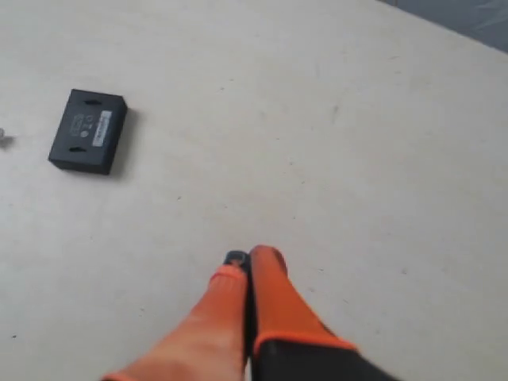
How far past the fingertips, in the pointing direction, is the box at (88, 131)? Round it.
Roughly 11 in.

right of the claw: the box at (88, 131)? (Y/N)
N

